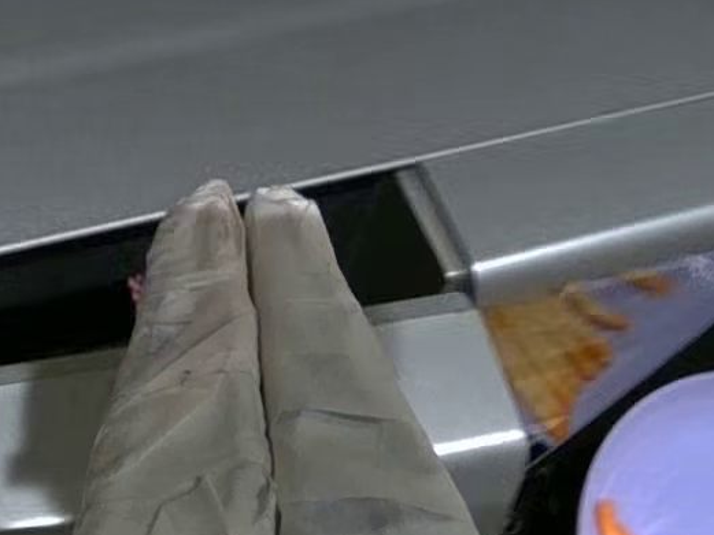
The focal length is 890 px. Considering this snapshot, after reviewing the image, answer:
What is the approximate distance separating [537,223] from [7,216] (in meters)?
0.110

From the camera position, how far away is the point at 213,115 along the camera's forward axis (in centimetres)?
19.4

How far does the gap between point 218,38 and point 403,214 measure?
59 millimetres

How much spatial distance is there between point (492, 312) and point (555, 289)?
0.015m

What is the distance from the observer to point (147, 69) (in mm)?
196

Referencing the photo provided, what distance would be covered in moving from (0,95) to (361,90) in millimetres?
80

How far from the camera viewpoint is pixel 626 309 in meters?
0.236

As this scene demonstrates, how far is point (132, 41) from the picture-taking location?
0.200 m

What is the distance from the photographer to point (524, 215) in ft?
0.663

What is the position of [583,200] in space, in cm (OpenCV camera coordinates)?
(4.7, -1.5, 20.8)

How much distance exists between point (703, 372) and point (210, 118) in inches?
14.96

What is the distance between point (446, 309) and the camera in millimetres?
188

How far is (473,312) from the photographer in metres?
0.189

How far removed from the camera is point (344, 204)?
0.661 ft

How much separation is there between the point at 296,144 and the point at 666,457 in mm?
345

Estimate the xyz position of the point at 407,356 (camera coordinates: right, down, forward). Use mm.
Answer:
(9, 17, 178)

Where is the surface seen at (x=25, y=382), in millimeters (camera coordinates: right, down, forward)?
(-58, 20, 150)

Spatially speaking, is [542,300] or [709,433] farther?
[709,433]

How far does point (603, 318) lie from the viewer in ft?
0.775

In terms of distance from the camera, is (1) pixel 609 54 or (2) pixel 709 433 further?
(2) pixel 709 433
